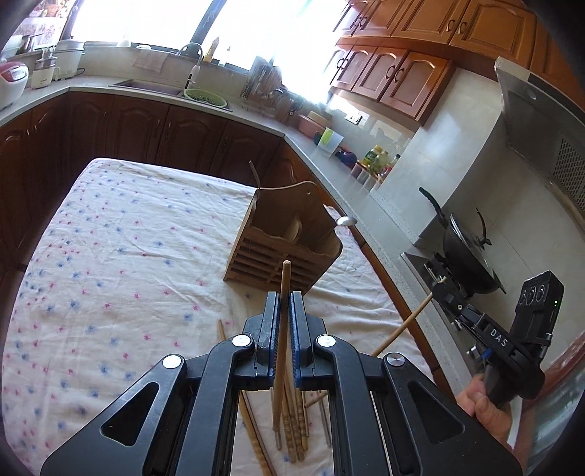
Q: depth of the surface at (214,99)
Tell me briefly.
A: The surface at (214,99) is at a depth of 121.0 cm.
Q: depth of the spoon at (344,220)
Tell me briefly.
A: The spoon at (344,220) is at a depth of 35.8 cm.
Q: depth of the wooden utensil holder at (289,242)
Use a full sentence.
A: The wooden utensil holder at (289,242) is at a depth of 31.4 cm.
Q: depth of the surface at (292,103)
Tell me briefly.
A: The surface at (292,103) is at a depth of 149.9 cm.
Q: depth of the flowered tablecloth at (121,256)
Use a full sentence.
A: The flowered tablecloth at (121,256) is at a depth of 28.5 cm.
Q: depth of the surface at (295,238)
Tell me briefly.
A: The surface at (295,238) is at a depth of 31.2 cm.
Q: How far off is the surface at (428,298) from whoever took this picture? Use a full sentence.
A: Measured from the camera, the surface at (428,298) is 19.6 cm away.
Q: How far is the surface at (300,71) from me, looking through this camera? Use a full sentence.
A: As far as I can tell, the surface at (300,71) is 160.0 cm from the camera.
